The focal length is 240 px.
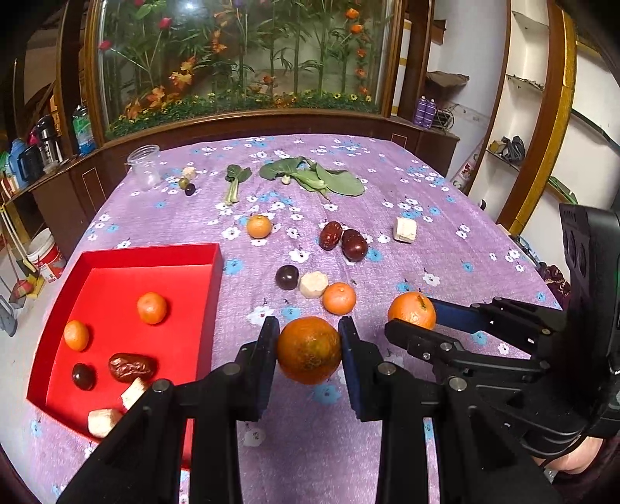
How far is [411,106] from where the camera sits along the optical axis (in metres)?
1.300

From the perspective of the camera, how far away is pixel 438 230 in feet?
1.245

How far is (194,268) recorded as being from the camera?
27.4 centimetres

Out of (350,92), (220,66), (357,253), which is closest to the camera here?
(357,253)

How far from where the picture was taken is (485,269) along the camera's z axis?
31.5 centimetres

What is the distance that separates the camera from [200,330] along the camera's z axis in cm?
18.2

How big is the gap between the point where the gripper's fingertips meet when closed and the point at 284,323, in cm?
10.7

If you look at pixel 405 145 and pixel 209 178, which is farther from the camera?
pixel 405 145

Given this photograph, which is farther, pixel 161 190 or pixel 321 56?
pixel 321 56

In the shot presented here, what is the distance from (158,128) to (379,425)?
1.460 m

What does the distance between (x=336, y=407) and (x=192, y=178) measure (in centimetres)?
49.1

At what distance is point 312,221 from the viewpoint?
13.84 inches

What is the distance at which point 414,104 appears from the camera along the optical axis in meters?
1.271

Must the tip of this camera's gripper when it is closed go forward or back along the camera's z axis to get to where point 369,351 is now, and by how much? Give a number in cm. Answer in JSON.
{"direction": "back", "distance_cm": 4.0}

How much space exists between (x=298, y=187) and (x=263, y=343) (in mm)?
382

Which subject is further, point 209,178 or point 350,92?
point 350,92

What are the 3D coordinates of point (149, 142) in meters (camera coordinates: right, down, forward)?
(-0.890, -0.659, 0.985)

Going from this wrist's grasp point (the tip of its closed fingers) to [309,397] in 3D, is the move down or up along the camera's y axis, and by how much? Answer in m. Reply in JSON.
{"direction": "down", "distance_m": 0.082}

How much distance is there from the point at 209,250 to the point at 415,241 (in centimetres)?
29.7

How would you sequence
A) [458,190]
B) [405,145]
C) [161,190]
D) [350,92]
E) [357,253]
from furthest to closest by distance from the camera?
[405,145]
[350,92]
[458,190]
[161,190]
[357,253]

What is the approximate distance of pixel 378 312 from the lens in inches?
9.86

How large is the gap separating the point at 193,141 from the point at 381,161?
104.9 cm

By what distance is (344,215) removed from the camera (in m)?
0.379

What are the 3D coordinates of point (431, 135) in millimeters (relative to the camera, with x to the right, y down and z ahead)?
(835, -857, 1300)

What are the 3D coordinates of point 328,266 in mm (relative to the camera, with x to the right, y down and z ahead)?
(24, 6, 297)

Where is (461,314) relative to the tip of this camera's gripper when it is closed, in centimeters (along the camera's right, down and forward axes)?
(11.2, 0.4, 1.5)

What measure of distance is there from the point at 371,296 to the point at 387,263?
0.065 meters
